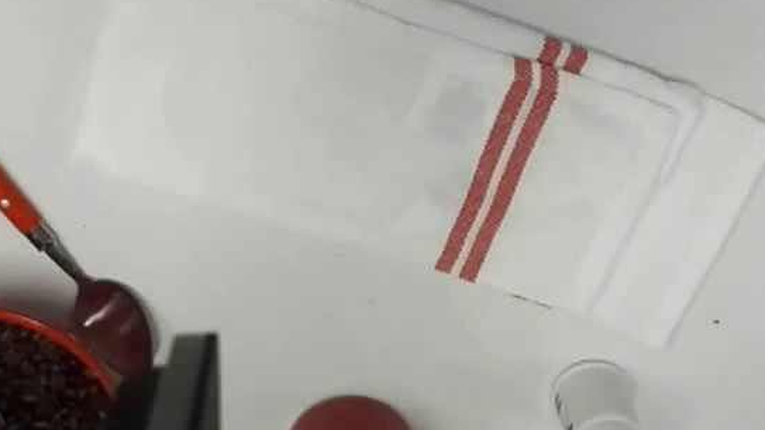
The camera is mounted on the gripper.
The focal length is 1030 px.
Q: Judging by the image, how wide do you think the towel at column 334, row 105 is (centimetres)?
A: I'd put it at 14.4 cm.
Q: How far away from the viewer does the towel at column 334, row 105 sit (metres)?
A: Looks like 0.553 m.
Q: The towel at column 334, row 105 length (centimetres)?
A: 35.6 cm, roughly.
